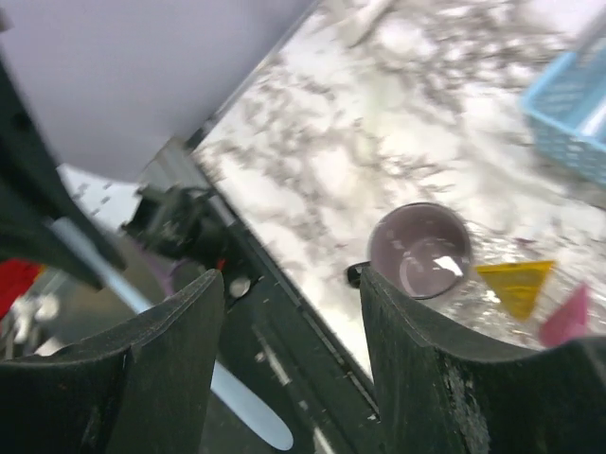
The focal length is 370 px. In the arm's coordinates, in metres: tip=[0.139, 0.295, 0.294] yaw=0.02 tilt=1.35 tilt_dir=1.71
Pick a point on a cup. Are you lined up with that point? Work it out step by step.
Cup: at (419, 245)
Where the gripper would land, going straight down: (435, 353)
Gap right in the image ≈ 0.004 m
Gap up in the image ≈ 0.110 m
Image right, in the arm's axes = (cos(yaw), sin(yaw)) = (cos(0.02), sin(0.02)) = (1.000, 0.020)
Image up, in the arm's axes = (-sin(yaw), cos(yaw)) = (-0.020, 1.000)
Move = gap right · image right + gap up · image up = 0.004 · (1.000, 0.020) + 0.110 · (-0.020, 1.000) = (0.002, 0.110) m
Target = tip + move = (0.139, 0.295) + (0.002, 0.110) = (0.141, 0.405) m
Distance to move = √(0.002² + 0.110²) = 0.110 m
Lined up (within 0.02 m)? 0.110 ≥ 0.02, so no
